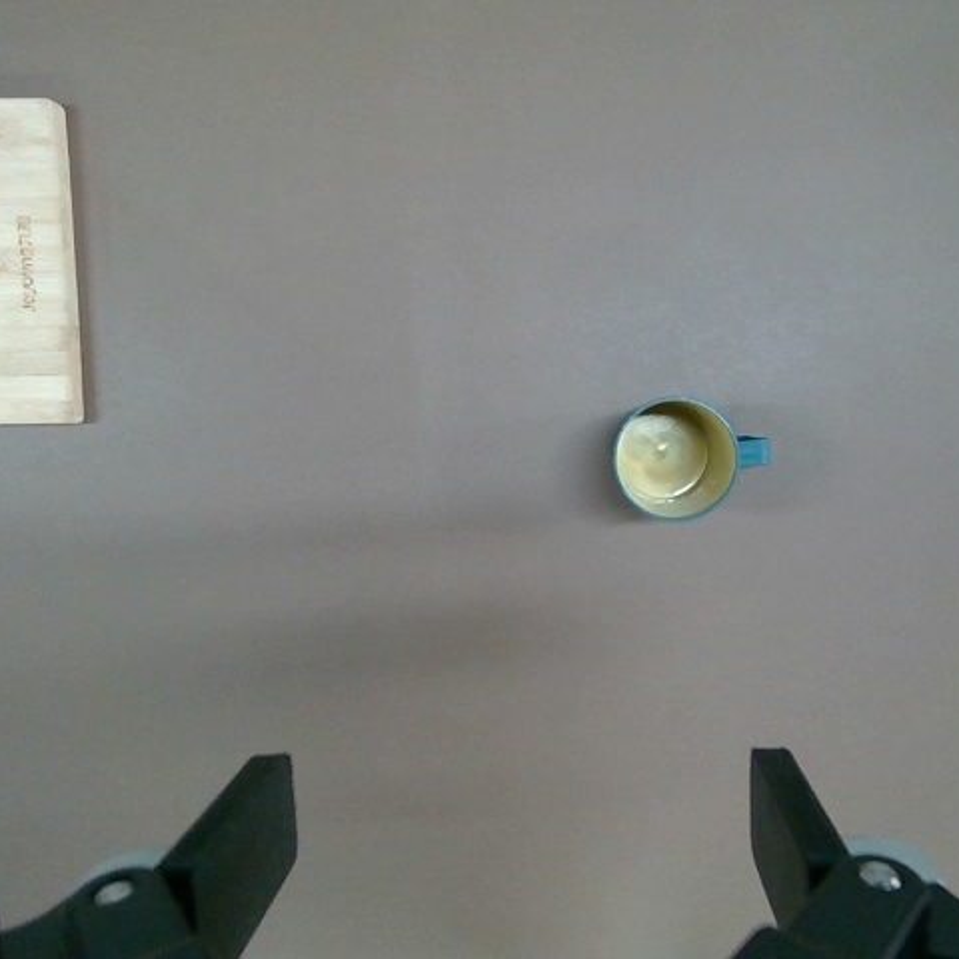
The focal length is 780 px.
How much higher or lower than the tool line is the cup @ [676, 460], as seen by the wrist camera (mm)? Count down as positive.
-26

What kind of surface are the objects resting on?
A plain, smooth greyish-brown surface

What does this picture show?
A top-down view of a blue mug with a yellowish interior and part of a light wooden board on a plain surface, with two dark gripper fingers at the bottom edge.

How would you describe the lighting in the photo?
Soft and fairly dim, with faint shadows

